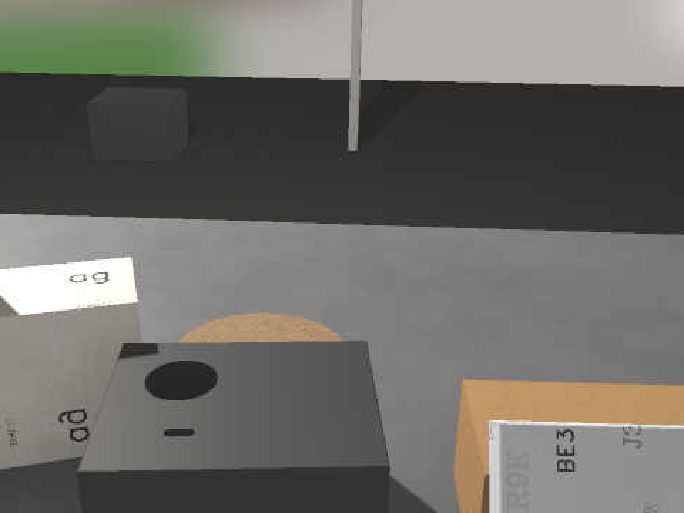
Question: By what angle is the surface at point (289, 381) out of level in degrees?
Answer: approx. 0 deg

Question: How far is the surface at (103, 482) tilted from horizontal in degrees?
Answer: approx. 90 deg

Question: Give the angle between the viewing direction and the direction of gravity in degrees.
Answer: approx. 66 deg

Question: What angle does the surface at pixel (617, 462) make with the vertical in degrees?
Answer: approx. 34 deg

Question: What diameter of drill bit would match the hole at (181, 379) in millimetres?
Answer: approx. 27 millimetres

